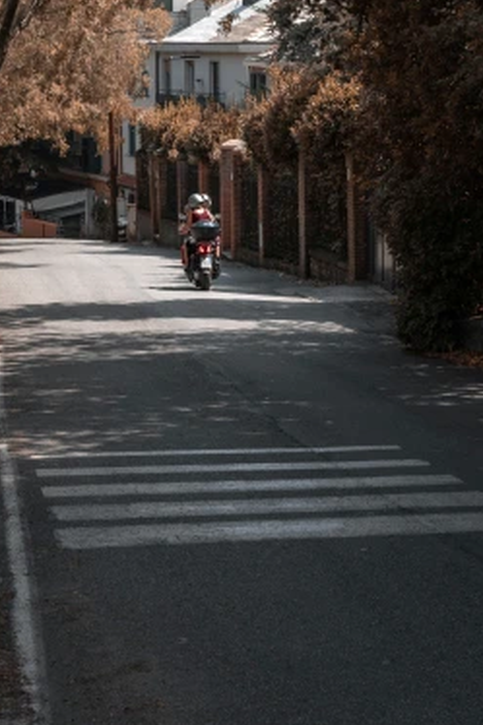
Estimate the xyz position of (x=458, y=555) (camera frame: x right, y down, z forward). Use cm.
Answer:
(122, 108, 971)

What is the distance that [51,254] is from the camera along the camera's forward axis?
52388mm

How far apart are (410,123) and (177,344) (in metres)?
4.70

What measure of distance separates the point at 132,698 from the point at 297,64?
137 feet

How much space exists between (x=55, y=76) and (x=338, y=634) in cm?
3918

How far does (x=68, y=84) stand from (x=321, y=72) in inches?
550

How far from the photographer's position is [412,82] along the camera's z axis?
19.3m

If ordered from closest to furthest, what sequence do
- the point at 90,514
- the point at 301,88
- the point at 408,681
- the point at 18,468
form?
the point at 408,681 → the point at 90,514 → the point at 18,468 → the point at 301,88

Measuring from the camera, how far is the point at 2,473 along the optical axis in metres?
12.9

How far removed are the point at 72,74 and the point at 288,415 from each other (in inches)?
1345

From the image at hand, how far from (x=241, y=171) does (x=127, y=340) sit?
83.6 feet

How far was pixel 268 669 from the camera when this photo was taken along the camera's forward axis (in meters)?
7.48

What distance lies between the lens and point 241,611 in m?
8.47

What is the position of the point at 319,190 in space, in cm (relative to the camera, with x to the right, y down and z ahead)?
(179, -395, 3920)

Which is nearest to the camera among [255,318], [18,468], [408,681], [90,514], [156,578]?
[408,681]

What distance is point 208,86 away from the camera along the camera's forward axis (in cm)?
7252

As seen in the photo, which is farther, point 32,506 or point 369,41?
point 369,41

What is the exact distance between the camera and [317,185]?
3919cm

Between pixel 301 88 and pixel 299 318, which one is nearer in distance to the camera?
pixel 299 318

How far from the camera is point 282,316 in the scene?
93.3ft

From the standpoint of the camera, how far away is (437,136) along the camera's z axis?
2022 centimetres

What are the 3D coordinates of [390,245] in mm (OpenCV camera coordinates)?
(2093, -1646, 23943)

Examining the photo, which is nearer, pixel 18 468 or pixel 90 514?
pixel 90 514
